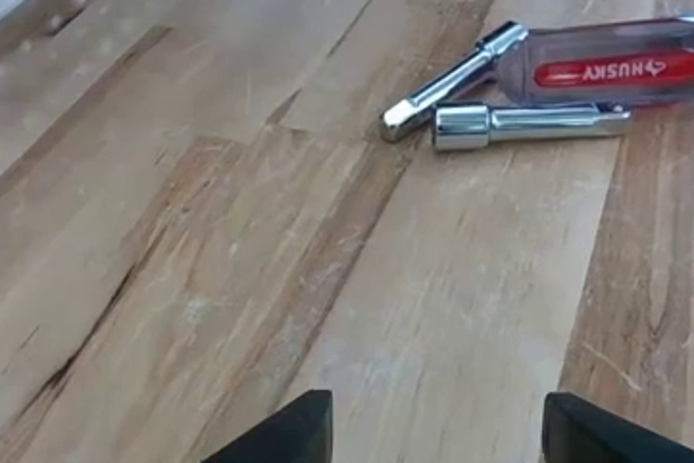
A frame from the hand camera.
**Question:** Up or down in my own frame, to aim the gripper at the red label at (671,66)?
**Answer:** up

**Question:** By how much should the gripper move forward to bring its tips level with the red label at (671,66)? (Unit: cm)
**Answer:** 13.5

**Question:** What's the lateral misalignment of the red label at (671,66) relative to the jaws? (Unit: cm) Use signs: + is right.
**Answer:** 9.1

